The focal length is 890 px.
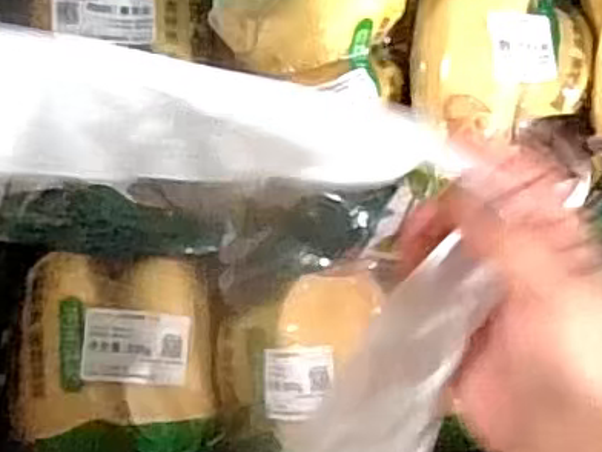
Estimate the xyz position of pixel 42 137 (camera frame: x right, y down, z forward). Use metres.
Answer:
(-0.093, -0.032, 0.329)

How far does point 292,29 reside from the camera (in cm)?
52.0

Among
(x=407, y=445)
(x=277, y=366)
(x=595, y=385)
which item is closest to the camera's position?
(x=595, y=385)

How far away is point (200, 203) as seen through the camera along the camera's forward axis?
573mm

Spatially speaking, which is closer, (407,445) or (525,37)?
(407,445)

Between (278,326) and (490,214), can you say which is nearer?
(490,214)

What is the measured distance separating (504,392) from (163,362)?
0.229 meters

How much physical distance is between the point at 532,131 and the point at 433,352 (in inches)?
9.99

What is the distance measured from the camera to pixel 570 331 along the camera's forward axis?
1.095 ft

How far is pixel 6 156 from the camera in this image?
0.320 metres

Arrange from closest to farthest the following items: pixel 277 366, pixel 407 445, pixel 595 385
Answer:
pixel 595 385
pixel 407 445
pixel 277 366

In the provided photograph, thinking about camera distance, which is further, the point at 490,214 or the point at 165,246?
the point at 165,246

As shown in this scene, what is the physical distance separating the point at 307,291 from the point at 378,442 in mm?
151

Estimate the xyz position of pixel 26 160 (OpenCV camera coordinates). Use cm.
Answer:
(-9.7, -2.4, 32.6)

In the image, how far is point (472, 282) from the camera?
0.363m

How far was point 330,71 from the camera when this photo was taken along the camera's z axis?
0.535m

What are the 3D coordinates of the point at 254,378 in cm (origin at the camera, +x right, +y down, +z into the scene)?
(-2.7, 9.2, 54.2)

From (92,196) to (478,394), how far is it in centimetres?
28.4

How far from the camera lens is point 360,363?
14.89 inches

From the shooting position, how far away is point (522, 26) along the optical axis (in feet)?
1.724

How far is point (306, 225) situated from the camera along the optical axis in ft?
1.845

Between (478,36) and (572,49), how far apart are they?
0.071m

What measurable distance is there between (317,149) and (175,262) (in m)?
0.210
